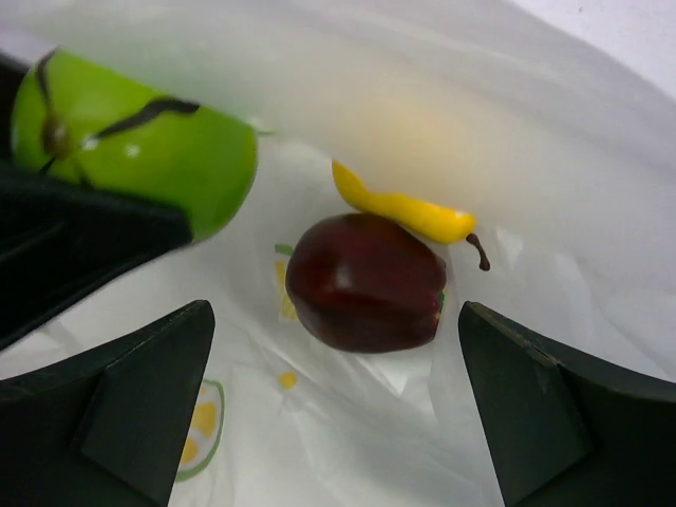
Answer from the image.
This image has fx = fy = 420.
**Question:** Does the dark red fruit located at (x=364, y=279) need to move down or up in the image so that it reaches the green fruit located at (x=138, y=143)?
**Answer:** up

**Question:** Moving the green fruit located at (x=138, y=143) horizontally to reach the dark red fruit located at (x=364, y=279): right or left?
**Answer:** right

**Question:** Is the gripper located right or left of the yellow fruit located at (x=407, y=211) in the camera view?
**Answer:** left

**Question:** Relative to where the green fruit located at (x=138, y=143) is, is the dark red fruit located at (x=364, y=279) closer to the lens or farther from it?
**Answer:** farther

